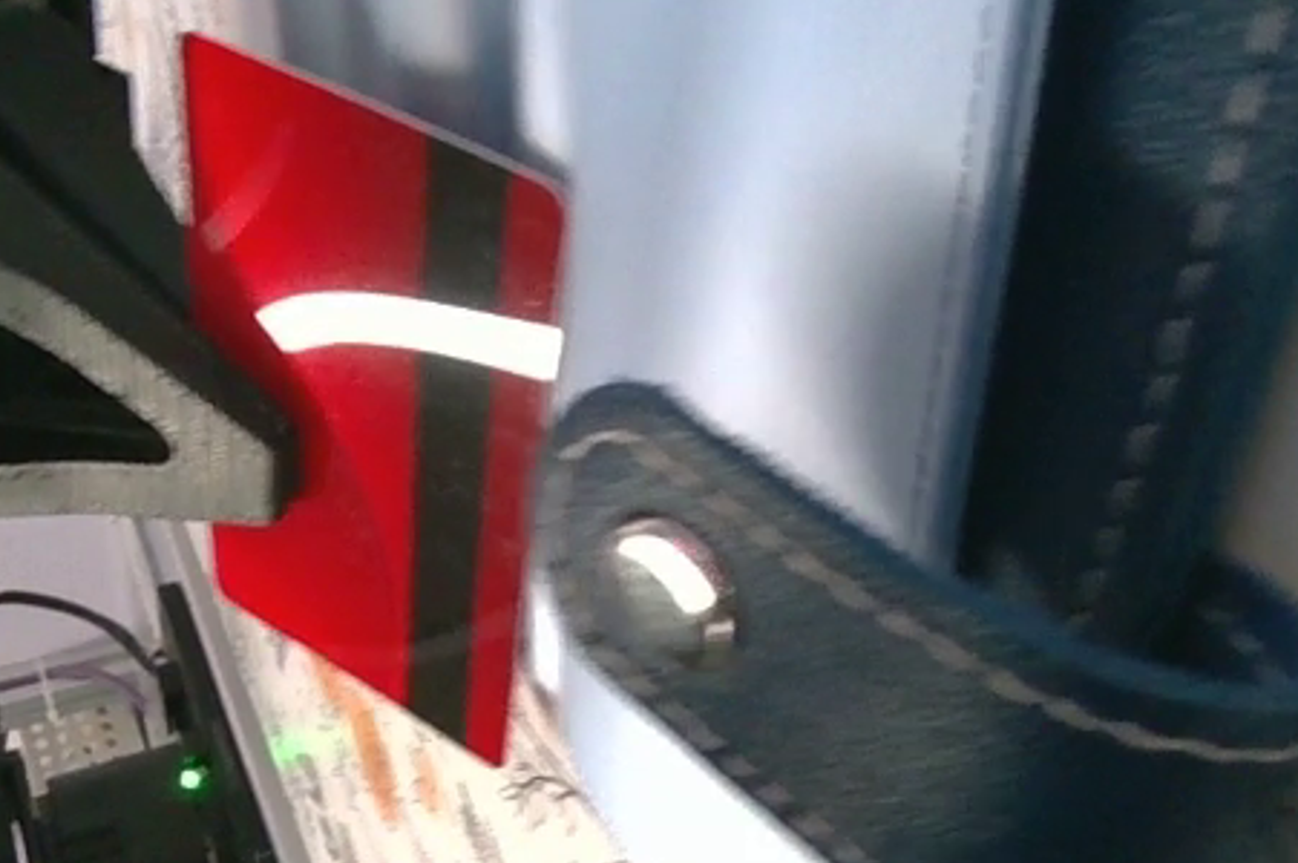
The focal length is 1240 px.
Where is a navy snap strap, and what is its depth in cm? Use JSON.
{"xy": [1031, 778], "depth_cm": 5.9}
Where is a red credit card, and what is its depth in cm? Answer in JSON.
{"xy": [369, 234], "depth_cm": 13.2}
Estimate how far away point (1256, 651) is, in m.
0.063
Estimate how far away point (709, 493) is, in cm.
6.6
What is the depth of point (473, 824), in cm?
21.2
